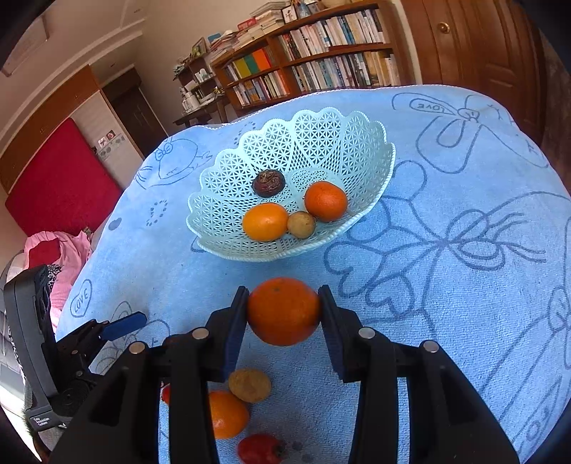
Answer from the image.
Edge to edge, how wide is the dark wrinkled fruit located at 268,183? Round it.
About 0.04 meters, judging by the image.

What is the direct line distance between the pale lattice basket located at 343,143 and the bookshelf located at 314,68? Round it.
I get 1.32 meters.

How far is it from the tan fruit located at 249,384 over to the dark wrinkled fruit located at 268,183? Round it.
The distance is about 0.20 meters.

